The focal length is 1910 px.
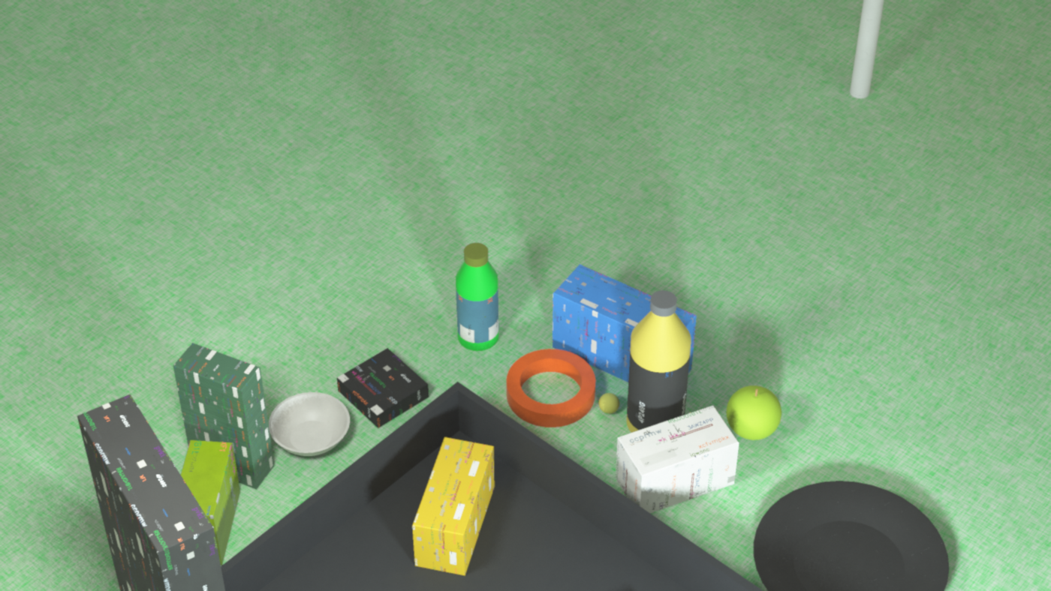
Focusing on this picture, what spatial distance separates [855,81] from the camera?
275.1 cm

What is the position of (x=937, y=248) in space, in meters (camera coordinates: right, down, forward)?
(0.547, -0.062, 2.540)

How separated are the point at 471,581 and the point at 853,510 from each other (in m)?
0.450

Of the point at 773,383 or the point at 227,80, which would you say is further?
the point at 227,80

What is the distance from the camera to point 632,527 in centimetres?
214.7

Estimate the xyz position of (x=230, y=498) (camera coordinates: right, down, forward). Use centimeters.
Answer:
(-33.8, 23.3, 219.1)

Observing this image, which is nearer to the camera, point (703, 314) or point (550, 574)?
point (550, 574)

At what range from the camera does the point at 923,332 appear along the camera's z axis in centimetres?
242.9

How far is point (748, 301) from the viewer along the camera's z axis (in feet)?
8.103

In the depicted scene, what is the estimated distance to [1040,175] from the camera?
264.5 centimetres

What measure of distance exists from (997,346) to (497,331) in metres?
0.631

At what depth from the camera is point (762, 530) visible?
7.146 ft

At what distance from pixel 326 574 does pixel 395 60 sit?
94.9 centimetres

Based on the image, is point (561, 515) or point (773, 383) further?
point (773, 383)

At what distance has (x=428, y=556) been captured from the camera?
84.36 inches

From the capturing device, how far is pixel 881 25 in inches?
113.85

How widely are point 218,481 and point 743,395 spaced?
62.4cm

